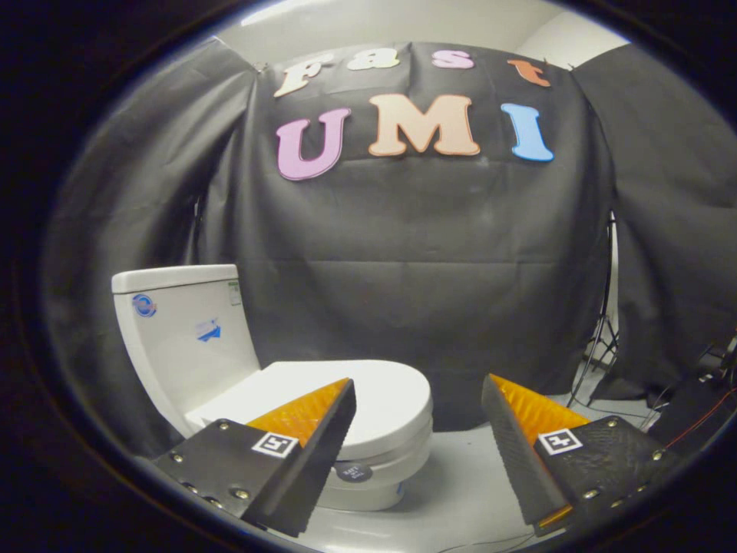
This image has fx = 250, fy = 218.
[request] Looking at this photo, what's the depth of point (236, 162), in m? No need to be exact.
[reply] 0.83 m
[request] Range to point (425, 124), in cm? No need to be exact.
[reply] 69 cm
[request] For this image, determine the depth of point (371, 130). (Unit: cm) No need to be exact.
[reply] 73 cm
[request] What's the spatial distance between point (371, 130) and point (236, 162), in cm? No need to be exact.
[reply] 56 cm
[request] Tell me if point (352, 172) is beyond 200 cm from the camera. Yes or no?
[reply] no
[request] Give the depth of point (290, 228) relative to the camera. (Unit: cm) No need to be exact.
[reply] 84 cm
